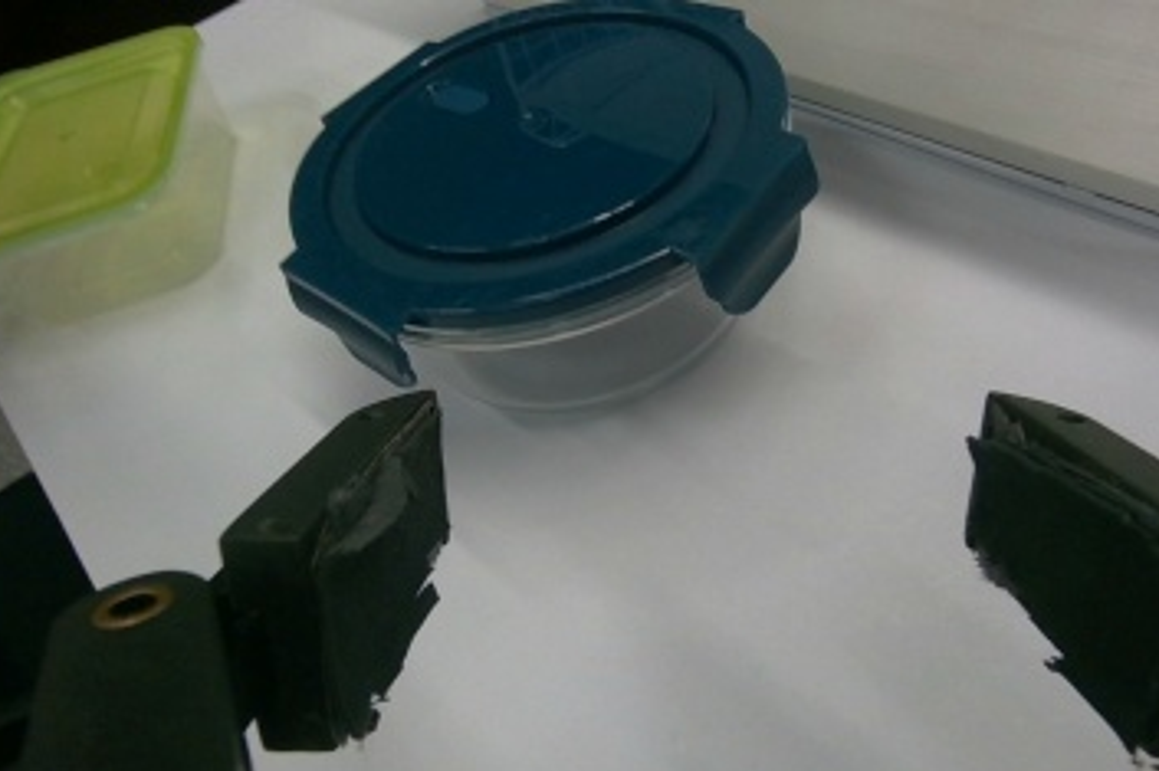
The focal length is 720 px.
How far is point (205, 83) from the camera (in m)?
0.36
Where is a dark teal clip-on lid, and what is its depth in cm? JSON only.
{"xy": [566, 155], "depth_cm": 19.3}
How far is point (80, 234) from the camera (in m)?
0.26
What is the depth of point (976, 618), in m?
0.17
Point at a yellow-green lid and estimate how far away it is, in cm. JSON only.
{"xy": [64, 139], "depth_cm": 30.4}
